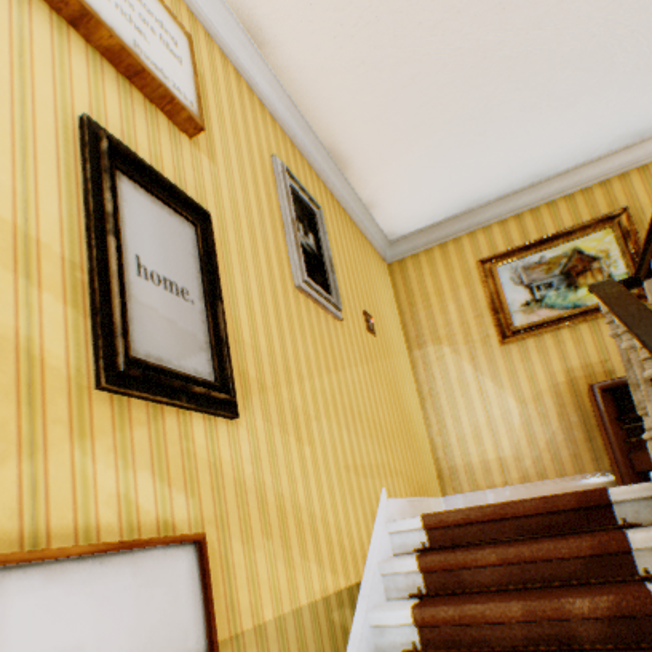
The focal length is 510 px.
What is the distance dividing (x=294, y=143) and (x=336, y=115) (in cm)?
45

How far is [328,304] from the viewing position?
147 inches

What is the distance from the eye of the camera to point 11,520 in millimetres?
1054

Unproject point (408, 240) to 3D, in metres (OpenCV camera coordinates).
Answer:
(0.91, -0.95, 6.42)

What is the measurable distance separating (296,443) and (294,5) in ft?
9.14

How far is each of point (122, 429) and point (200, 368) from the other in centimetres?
52

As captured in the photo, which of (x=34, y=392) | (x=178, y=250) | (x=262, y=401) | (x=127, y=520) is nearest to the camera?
(x=34, y=392)

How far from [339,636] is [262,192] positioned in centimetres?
258

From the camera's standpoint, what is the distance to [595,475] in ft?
16.6

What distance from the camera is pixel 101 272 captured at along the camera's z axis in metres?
1.60

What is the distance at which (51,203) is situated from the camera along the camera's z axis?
5.08 ft

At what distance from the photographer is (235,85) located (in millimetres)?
3477

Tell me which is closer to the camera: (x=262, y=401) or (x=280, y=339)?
(x=262, y=401)

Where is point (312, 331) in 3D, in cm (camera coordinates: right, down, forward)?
(-11, 5, 337)

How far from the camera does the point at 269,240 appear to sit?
3164 millimetres

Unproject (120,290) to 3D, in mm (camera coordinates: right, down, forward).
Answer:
(-689, -116, 1655)

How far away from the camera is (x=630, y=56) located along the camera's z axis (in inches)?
186

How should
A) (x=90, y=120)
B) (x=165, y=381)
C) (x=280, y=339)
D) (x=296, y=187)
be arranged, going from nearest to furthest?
(x=165, y=381)
(x=90, y=120)
(x=280, y=339)
(x=296, y=187)

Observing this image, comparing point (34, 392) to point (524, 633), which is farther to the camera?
point (524, 633)

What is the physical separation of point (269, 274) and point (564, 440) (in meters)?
3.74

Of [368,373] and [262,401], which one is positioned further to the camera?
[368,373]

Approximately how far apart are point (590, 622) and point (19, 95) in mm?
3120

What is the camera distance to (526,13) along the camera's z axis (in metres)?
4.10
